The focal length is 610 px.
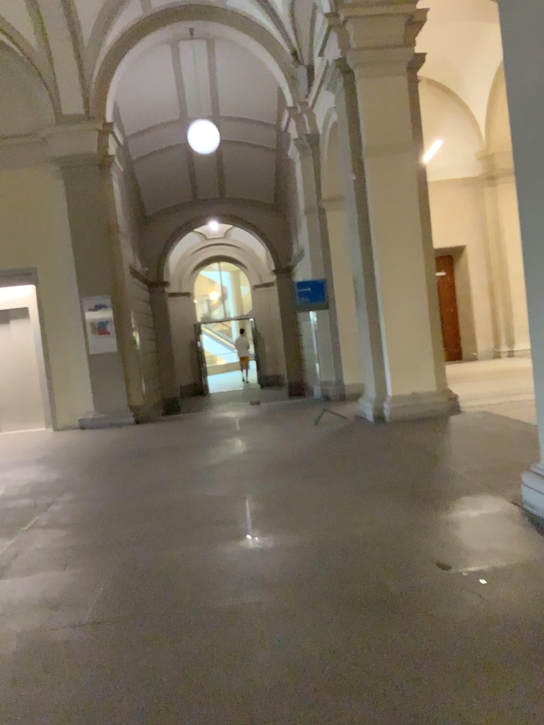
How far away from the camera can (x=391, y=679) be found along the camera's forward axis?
6.63 feet

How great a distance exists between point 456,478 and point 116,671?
2.76 metres

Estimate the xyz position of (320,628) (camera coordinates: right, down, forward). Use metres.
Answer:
(0.19, 1.06, 2.41)

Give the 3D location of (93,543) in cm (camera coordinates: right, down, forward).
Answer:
(-111, 114, 377)

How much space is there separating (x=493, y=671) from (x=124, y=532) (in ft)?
8.36

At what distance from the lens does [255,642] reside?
2354 millimetres

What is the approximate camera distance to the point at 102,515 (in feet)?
14.2

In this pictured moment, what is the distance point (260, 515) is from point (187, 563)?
82cm

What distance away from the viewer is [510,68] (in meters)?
3.25

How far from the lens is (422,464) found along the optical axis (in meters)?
4.78

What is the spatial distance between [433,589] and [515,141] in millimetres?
2362

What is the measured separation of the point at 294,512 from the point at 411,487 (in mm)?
861

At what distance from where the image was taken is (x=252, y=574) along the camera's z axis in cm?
303

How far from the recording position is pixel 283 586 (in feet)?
9.36

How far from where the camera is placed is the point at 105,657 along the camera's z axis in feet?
7.81

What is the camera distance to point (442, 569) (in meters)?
2.84

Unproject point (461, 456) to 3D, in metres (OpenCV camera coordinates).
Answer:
(1.51, 0.76, 4.86)
